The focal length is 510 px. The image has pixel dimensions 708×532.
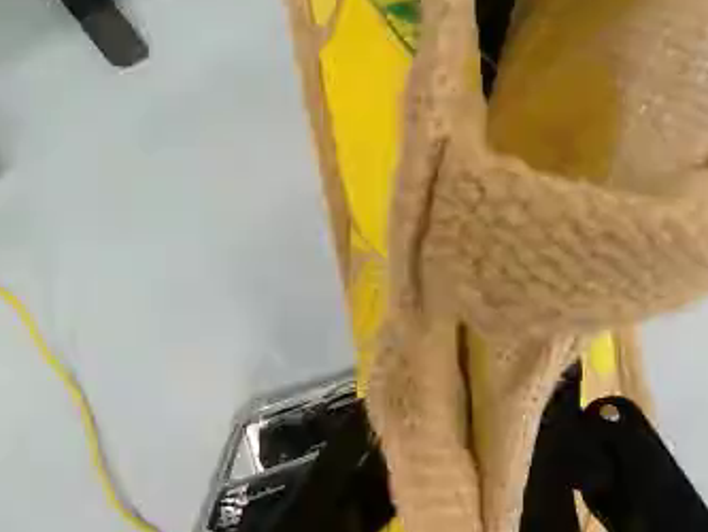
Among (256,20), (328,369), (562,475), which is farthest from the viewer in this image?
(328,369)

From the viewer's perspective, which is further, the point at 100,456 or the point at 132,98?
the point at 100,456

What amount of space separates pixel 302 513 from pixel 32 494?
138.0 centimetres

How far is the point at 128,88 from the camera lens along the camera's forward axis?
3.531 feet

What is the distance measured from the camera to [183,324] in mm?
1202

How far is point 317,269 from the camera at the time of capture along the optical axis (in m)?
1.181

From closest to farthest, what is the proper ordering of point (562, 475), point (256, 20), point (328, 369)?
point (562, 475)
point (256, 20)
point (328, 369)

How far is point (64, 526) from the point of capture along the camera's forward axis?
1.308 metres

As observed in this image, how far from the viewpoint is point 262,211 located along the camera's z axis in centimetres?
114.5

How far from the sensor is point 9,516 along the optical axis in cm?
129.6

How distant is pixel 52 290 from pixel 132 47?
19.33 inches

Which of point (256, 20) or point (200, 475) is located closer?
point (256, 20)

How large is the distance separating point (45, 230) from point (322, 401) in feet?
2.033

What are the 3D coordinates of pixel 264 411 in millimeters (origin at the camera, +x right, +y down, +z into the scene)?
(-170, 297, 1203)

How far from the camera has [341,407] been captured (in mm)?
1164

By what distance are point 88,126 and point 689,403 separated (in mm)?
1591

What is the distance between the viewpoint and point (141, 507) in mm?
1304

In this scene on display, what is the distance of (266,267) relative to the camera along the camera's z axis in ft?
3.859

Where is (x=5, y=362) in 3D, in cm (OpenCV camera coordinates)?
(-64.4, 17.3, 121.2)

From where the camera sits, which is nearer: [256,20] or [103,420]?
[256,20]

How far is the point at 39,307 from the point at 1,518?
44.9 centimetres

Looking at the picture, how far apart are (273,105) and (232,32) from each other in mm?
155

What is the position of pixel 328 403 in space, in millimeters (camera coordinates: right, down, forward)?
(-42, 283, 1175)
